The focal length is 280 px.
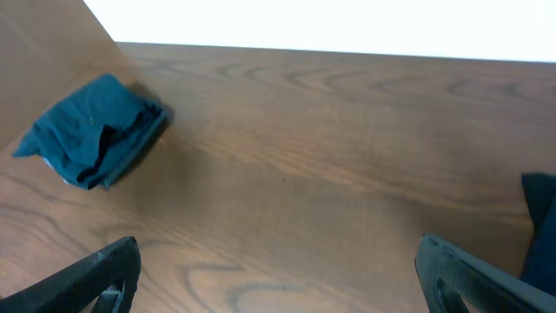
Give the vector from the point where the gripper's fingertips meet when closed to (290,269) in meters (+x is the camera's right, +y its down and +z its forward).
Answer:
(0.023, 0.136, 0.326)

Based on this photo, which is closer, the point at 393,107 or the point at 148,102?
the point at 393,107

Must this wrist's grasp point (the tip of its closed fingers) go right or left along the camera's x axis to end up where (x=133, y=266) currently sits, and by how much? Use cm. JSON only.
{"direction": "left", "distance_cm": 4.7}

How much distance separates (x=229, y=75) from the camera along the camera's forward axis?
2.354 ft

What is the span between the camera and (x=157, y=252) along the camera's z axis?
48.8cm

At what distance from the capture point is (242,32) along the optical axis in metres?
0.729

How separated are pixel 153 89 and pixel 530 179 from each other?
816 mm

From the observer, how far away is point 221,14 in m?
0.703

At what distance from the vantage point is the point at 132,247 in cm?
9.2

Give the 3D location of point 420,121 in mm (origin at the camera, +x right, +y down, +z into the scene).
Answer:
(263, -62, 510)

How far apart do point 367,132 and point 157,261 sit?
1.433 ft

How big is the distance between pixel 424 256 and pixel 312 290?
34.5cm

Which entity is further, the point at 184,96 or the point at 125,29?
the point at 125,29

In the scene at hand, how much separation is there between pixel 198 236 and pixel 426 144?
1.388ft

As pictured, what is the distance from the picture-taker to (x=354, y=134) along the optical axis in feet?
1.735

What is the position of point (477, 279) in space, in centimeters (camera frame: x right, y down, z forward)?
(4.9, 3.0, 6.7)

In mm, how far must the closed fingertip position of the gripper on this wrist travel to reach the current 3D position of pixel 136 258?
47

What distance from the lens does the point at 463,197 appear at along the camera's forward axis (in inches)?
16.51

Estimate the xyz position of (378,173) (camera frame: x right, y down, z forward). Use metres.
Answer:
(0.173, 0.030, 0.474)

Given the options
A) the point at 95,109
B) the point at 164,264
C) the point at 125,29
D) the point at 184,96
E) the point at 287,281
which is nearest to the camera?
the point at 287,281

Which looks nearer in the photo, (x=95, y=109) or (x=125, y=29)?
(x=95, y=109)

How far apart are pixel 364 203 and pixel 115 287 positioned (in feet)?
1.361

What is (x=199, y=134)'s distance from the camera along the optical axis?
2.048ft

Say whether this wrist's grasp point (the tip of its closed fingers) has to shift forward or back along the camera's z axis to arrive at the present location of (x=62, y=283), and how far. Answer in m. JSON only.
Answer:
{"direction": "back", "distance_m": 0.031}

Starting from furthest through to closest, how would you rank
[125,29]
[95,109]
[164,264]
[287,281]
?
[125,29] > [95,109] > [164,264] > [287,281]

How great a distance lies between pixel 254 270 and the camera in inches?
17.03

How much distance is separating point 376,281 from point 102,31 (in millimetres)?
1091
